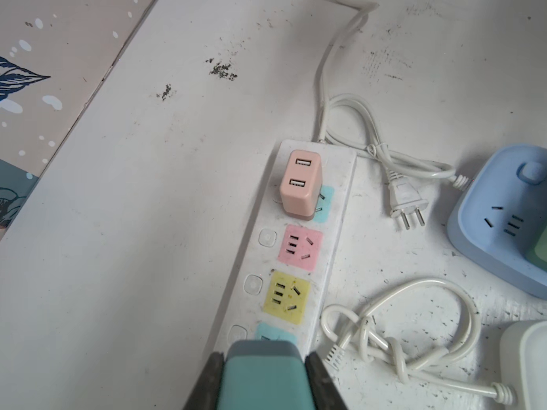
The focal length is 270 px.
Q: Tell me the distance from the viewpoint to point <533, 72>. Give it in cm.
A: About 27.9 cm.
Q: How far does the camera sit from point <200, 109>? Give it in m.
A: That's 0.373 m.
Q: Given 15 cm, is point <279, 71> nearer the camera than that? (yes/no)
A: No.
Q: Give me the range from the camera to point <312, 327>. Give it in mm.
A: Maybe 214 mm.
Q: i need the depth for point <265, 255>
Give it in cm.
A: Looks like 24.4 cm.
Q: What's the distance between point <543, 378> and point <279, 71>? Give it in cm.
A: That's roughly 36.7 cm.
